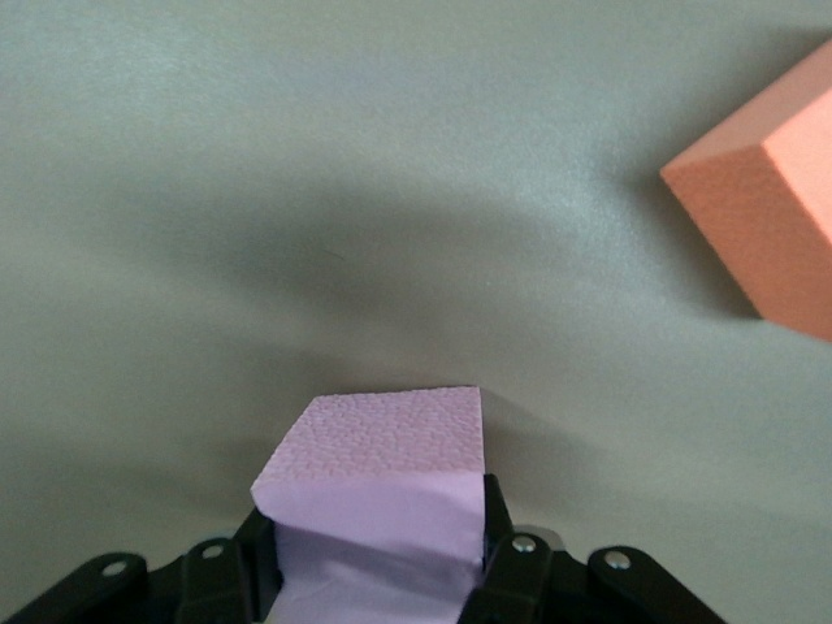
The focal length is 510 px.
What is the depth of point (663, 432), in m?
0.17
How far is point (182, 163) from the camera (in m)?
0.17
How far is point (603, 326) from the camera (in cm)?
16.2
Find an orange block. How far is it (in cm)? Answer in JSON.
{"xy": [752, 182], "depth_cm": 10.6}
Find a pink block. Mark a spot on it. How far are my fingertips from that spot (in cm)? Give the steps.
Where the fingertips would meet: pixel (386, 497), depth ≈ 16.4 cm
Pink block: pixel (371, 486), depth ≈ 11.9 cm
Forward = object depth - fingertip depth = 11.9 - 16.4 = -4.5 cm
Right of the fingertips ≈ -0.1 cm
Down from the fingertips ≈ -1.9 cm
Total distance = sqrt(forward^2 + right^2 + down^2) = sqrt((-4.5)^2 + (-0.1)^2 + (-1.9)^2) = 4.9 cm
